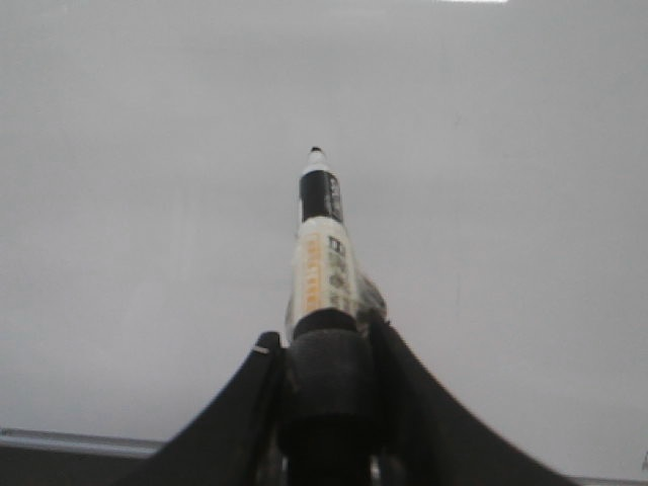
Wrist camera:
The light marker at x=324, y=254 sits 12.5 cm from the camera.
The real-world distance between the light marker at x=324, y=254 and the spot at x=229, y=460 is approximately 6.5 cm.
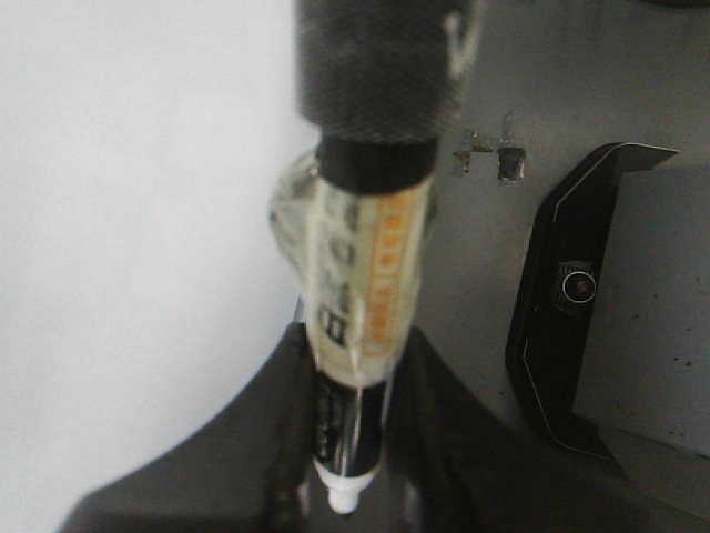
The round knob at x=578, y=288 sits 84.2 cm from the camera.
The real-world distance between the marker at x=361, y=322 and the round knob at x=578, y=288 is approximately 82.3 cm.
